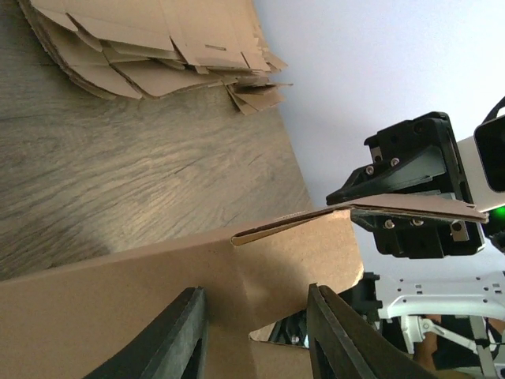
Operator: Distance and direction, both horizontal and vertical, from the gripper's aim to the brown cardboard box located at column 69, row 316?
Robot: left 3.6 in, down 1.8 in
